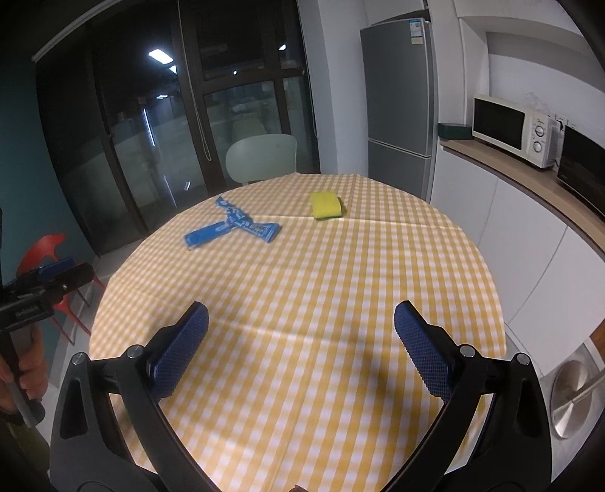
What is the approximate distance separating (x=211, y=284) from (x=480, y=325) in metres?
0.419

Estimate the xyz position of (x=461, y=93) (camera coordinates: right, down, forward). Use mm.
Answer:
(833, -776, 817)

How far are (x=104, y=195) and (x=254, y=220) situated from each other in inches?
83.51

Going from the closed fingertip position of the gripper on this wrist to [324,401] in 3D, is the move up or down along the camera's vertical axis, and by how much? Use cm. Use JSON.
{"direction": "down", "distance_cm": 13.4}

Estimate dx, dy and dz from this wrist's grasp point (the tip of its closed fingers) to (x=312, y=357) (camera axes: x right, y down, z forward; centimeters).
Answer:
(1.1, 10.0, 12.2)

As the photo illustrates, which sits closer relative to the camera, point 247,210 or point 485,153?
point 247,210

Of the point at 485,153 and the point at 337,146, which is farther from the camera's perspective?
the point at 337,146

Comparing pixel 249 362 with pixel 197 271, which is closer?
pixel 249 362

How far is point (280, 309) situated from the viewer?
0.314 m

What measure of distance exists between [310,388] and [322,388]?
0.013m

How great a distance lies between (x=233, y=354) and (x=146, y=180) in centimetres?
208.2

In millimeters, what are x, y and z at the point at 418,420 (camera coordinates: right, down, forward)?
(120, 185, 165)

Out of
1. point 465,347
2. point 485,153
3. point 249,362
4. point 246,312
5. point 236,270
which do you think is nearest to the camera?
point 465,347

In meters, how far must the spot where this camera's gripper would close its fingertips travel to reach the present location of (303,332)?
0.171

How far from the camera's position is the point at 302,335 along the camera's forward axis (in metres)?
0.276

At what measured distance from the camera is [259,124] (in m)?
1.771

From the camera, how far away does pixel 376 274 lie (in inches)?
13.46

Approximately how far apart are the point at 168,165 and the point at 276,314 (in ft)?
6.414

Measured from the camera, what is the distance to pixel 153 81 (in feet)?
4.040

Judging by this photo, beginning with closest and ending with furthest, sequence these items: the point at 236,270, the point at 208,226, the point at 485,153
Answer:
the point at 236,270
the point at 208,226
the point at 485,153

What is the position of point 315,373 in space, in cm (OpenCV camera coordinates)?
(1.6, 14.9, 23.4)

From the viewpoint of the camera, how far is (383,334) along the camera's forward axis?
0.260 m

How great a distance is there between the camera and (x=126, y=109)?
4.177 feet

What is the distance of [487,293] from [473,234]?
0.907 m

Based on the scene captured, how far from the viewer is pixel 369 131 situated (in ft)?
4.438

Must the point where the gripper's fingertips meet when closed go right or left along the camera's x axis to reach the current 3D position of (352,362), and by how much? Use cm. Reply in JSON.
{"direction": "right", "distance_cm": 5.6}

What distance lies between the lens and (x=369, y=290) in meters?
0.318
